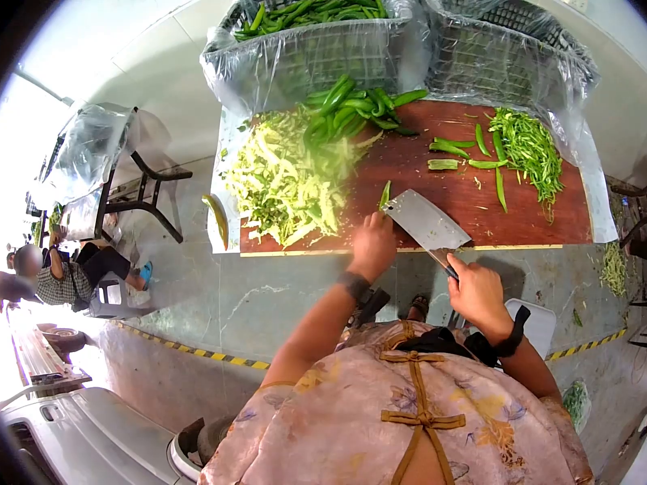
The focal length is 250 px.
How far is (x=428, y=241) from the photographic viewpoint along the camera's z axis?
42.9 centimetres

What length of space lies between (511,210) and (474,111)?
283 mm

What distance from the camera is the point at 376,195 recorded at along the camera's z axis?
52.3cm

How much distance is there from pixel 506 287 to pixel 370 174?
3.435 ft

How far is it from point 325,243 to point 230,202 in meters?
0.273

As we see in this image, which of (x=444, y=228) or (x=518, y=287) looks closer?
(x=444, y=228)

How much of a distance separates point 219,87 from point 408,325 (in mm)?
623

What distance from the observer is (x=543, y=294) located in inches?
38.49

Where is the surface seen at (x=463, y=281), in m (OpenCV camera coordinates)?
(0.204, 0.055, 0.320)

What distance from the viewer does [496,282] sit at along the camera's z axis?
30.0cm

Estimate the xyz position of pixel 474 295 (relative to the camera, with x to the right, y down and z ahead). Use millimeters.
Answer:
(214, 73, 301)

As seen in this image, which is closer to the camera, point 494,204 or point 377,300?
point 377,300

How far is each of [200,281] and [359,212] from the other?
1.212m

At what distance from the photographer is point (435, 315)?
1089 millimetres

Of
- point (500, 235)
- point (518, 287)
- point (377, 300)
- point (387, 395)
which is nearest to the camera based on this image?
point (387, 395)

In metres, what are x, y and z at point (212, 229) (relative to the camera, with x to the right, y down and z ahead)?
(-0.294, -0.037, 0.611)

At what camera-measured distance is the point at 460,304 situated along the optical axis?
0.316 m

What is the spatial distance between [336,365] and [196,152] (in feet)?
5.096

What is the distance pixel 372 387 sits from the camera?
221mm

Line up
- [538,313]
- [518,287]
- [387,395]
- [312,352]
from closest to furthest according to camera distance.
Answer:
[387,395] → [312,352] → [538,313] → [518,287]

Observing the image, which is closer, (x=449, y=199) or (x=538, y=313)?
(x=449, y=199)

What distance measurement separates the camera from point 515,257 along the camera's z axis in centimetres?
105.2

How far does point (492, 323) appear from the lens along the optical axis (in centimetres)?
27.7
